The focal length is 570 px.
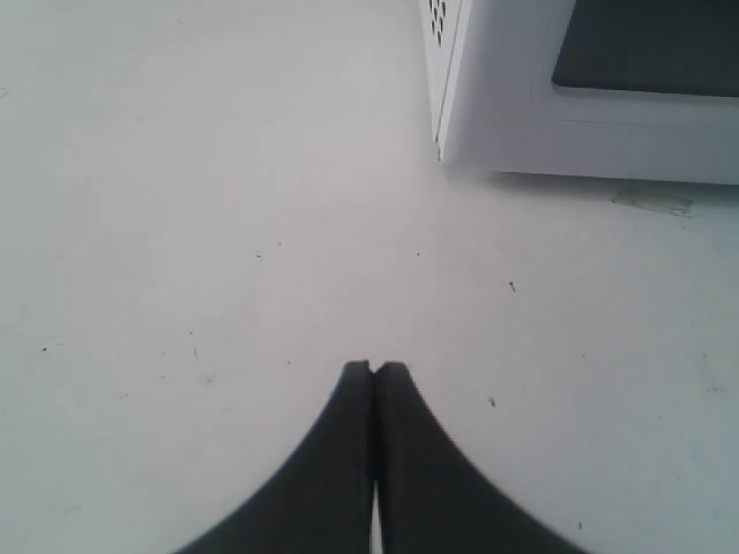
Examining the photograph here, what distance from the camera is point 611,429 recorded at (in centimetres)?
25.0

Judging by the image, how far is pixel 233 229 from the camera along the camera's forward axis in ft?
1.072

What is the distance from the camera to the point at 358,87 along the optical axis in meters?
0.457

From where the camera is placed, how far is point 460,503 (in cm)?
6.9

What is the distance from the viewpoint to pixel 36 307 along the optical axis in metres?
0.275

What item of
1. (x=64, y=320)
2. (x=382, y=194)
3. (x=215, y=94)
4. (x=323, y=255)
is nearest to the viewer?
(x=64, y=320)

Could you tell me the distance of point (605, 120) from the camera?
1.055ft

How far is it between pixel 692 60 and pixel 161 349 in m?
0.302

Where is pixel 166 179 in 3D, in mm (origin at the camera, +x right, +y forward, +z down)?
(-125, 355, -45)

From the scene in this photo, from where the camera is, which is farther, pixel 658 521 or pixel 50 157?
pixel 50 157

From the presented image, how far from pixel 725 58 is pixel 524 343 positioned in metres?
0.182

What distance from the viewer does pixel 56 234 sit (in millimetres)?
312

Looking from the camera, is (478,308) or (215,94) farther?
(215,94)

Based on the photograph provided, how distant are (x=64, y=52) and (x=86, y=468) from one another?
36.8 centimetres

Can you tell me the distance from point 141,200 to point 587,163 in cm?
26.8

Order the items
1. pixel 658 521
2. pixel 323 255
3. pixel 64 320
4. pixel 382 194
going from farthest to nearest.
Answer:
pixel 382 194, pixel 323 255, pixel 64 320, pixel 658 521

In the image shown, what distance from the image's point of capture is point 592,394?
0.263 metres

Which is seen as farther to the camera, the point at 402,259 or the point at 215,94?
the point at 215,94

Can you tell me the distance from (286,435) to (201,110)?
0.269 meters

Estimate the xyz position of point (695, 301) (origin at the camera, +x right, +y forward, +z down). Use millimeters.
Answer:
(178, 311, 27)

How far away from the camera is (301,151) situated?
15.28 inches

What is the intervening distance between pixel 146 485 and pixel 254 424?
45 millimetres

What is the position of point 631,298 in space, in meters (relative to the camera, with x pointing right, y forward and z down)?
(0.143, 0.310, 0.025)
